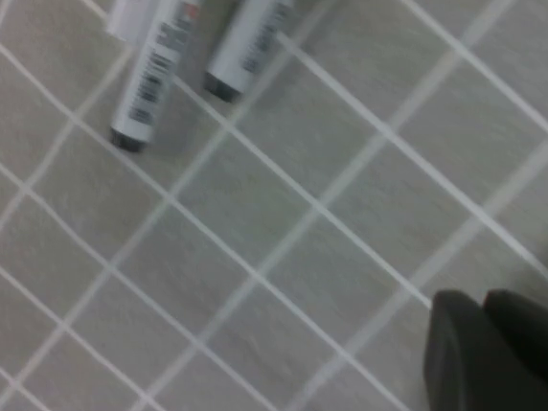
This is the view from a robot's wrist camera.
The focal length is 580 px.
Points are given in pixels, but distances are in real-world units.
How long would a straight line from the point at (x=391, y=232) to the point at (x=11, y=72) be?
Around 162mm
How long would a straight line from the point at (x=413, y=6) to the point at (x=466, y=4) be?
Around 18mm
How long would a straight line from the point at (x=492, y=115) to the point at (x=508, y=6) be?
Around 37mm
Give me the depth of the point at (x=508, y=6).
Around 207mm
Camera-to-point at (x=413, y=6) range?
Around 210mm
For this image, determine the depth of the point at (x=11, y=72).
Around 229mm
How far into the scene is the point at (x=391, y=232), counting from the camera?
Around 224mm
